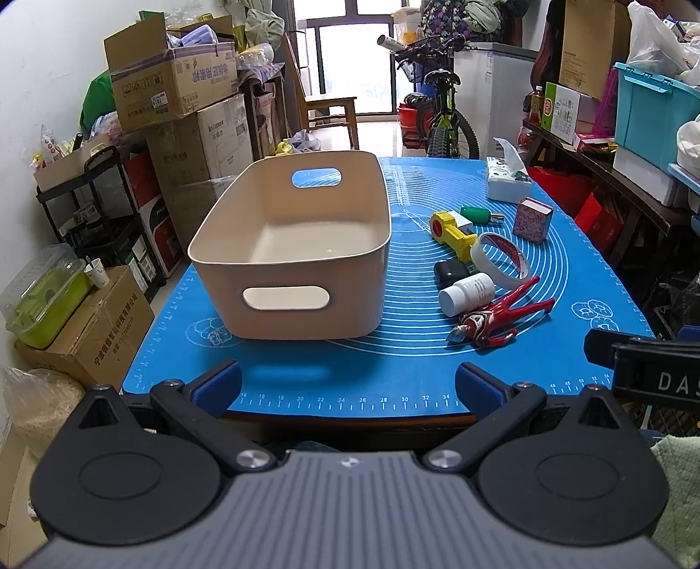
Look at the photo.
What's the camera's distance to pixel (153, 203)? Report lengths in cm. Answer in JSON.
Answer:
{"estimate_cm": 106.3}
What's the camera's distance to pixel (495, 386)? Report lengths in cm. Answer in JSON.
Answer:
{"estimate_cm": 10.2}
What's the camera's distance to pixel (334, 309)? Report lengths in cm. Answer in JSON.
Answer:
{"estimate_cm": 30.9}
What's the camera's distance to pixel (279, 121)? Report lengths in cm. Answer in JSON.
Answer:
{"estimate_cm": 190.8}
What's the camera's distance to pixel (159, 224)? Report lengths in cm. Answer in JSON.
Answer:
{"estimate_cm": 112.1}
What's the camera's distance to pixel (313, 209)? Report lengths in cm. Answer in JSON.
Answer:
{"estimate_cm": 53.8}
